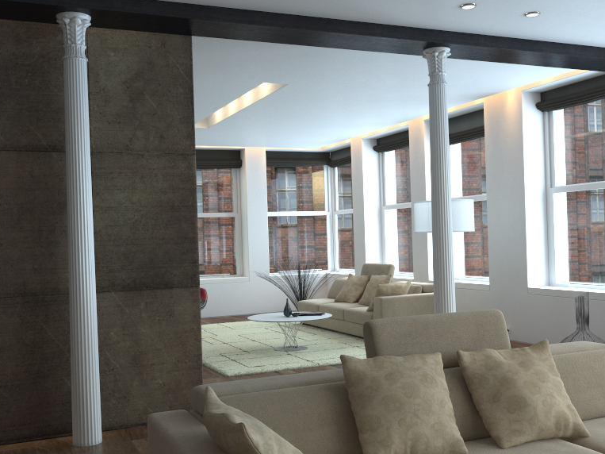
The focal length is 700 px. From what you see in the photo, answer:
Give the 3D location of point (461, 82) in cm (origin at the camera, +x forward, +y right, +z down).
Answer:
(777, 175, -159)

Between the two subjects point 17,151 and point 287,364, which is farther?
point 287,364

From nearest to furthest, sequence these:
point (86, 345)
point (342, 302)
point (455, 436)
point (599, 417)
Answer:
point (455, 436), point (599, 417), point (86, 345), point (342, 302)

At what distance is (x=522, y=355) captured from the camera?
3.40m

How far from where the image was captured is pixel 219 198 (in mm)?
12861

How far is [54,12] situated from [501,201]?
590 centimetres

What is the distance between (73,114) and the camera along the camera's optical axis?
185 inches

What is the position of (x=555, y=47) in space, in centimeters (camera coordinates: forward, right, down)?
(627, 223, -158)

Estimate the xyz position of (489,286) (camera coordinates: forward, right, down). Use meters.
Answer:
(8.99, 2.38, 0.76)

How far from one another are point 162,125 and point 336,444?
10.1 ft

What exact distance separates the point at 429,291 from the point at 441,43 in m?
4.09

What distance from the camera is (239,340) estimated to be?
30.5ft

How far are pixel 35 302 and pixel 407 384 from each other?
116 inches

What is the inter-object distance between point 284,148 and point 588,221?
20.9ft

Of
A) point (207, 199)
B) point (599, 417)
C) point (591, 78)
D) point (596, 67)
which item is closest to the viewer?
point (599, 417)

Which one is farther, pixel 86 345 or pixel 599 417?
pixel 86 345

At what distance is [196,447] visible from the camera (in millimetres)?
2551

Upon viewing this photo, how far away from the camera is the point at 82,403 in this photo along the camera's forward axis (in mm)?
4657

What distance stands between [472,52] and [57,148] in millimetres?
3538

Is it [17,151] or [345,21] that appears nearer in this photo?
[17,151]

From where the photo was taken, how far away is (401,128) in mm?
11015

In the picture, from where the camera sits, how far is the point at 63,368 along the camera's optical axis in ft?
16.1

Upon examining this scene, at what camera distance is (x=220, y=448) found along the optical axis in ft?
8.31
